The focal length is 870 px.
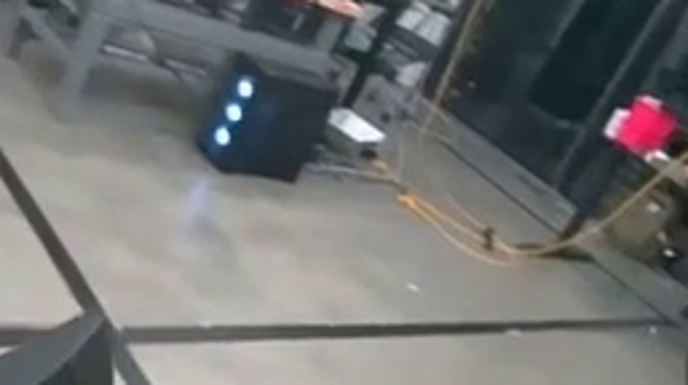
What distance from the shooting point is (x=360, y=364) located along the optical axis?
300.8 centimetres

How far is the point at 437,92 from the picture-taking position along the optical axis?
574.4 cm

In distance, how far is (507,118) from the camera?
5656mm

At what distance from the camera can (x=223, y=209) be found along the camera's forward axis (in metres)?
3.645

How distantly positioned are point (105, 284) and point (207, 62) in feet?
6.828

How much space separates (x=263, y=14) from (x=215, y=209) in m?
1.084

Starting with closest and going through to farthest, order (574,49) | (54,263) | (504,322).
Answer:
(54,263), (504,322), (574,49)

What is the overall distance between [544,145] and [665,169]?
2.735ft

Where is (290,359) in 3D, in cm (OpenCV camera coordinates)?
(-17.6, 54.4, 280.7)

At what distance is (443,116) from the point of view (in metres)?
5.903

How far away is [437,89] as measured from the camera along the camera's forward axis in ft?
18.808

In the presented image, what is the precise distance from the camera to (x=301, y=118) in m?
4.128

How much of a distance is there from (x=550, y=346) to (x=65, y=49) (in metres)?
2.552

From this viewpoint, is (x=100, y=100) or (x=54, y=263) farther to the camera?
(x=100, y=100)

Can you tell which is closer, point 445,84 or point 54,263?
point 54,263

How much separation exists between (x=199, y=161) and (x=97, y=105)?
1.773 feet

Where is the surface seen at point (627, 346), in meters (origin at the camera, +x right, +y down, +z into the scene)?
(1.469, 0.801, 4.495)

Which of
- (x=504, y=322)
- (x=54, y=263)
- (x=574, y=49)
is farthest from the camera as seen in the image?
(x=574, y=49)

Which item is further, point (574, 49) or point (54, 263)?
point (574, 49)

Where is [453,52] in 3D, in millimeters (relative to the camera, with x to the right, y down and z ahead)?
(711, -913, 5674)

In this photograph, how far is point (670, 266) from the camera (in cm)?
541.5

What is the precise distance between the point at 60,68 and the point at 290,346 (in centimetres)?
208.8

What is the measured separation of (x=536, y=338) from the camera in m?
3.960
